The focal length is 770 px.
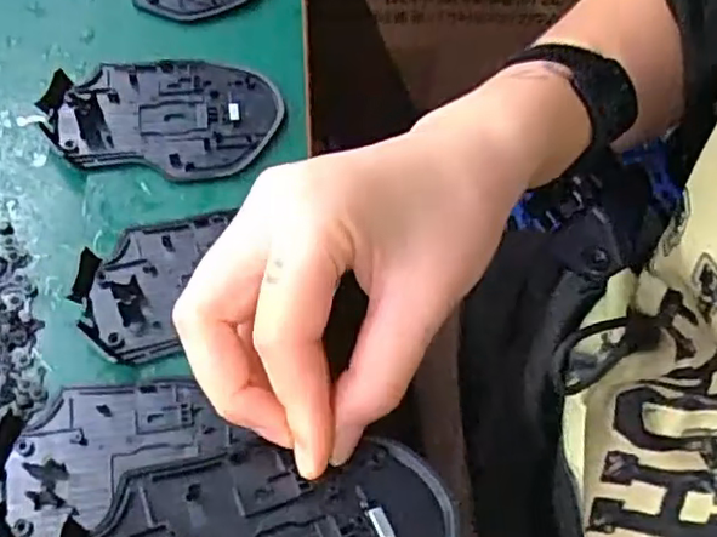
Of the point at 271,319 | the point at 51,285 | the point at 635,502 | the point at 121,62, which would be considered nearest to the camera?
the point at 271,319

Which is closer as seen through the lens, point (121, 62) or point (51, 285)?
point (51, 285)

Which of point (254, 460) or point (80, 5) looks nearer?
point (254, 460)

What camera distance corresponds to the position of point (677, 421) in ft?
0.971

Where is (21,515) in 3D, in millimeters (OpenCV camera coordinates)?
(-128, 93, 287)

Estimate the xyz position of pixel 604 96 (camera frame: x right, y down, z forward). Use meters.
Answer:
(0.101, -0.072, 0.323)

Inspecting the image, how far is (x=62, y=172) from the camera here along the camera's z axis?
36.0cm

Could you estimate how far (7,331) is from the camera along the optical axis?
32.0 cm

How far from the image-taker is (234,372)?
228mm

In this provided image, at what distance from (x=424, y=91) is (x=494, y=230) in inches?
19.13

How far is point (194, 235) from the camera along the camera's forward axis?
1.160 ft

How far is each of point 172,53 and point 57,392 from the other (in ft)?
0.626

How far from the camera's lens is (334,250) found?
0.714 feet

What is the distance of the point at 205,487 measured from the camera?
9.03 inches

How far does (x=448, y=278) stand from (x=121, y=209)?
0.608 feet

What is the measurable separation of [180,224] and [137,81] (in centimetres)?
9.1

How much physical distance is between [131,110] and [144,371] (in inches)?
5.51

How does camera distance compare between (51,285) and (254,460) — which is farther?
(51,285)

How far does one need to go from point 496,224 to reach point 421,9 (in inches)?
16.53

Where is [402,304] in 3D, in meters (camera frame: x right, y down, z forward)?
(0.013, 0.011, 0.235)

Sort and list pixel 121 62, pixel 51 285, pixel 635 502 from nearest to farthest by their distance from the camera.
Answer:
pixel 635 502
pixel 51 285
pixel 121 62

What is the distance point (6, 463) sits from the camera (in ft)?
0.965

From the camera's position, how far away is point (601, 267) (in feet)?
1.110
